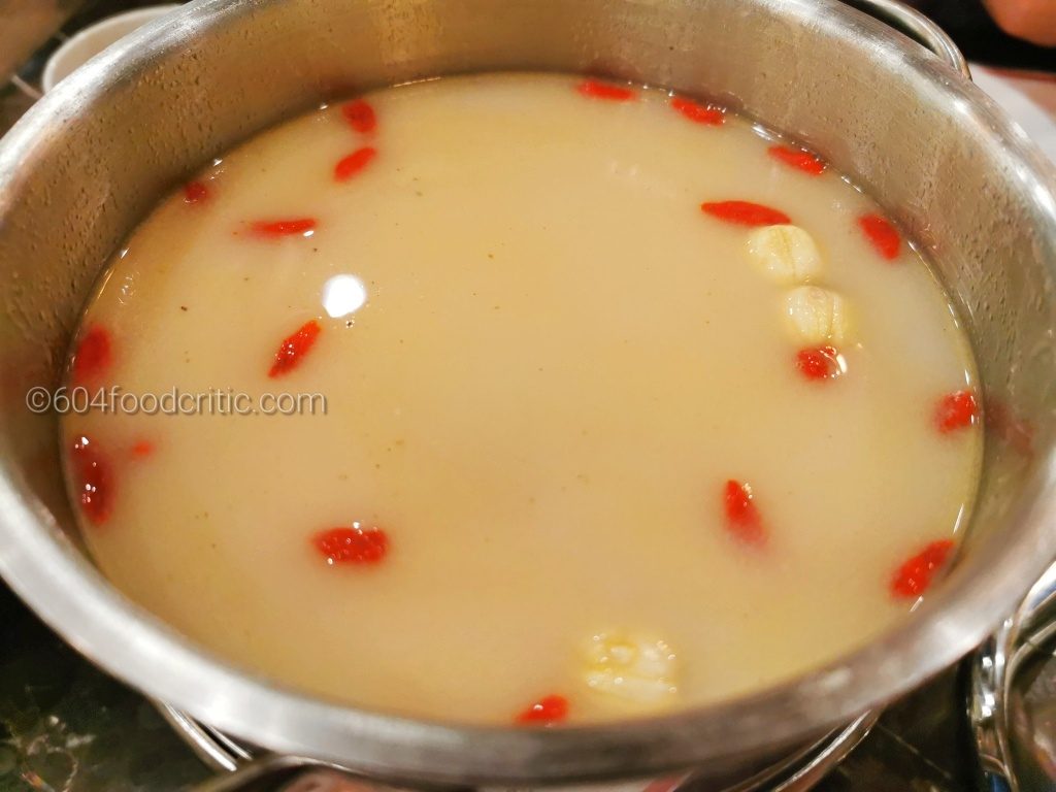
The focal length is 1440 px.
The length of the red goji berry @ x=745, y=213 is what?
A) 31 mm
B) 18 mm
B
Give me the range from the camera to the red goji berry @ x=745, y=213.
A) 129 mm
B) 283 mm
B
